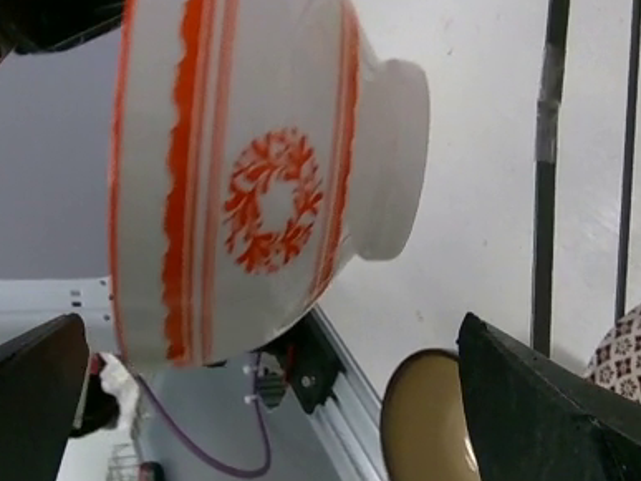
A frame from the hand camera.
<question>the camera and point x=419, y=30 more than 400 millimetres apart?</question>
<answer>yes</answer>
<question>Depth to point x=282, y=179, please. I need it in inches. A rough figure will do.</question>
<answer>5</answer>
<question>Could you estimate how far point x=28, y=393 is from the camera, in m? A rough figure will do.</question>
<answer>0.12</answer>
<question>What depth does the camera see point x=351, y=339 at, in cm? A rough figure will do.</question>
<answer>56</answer>
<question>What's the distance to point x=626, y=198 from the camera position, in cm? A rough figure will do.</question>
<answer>31</answer>
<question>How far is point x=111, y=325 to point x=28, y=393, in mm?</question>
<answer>440</answer>
